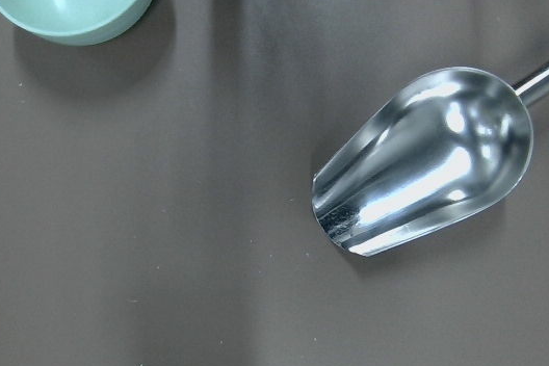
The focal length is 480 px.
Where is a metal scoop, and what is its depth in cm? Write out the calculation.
Position in the image: (445, 150)
Opposite edges: (416, 79), (476, 212)
Span in the image = sqrt((476 - 416)^2 + (212 - 79)^2) = 146 px
True span ≈ 10.0 cm
Depth = focal length * true span / span in the image = 480 * 10.0 / 146 = 32.9 cm
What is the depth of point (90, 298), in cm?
37.9
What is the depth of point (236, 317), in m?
0.37
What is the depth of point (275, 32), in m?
0.38
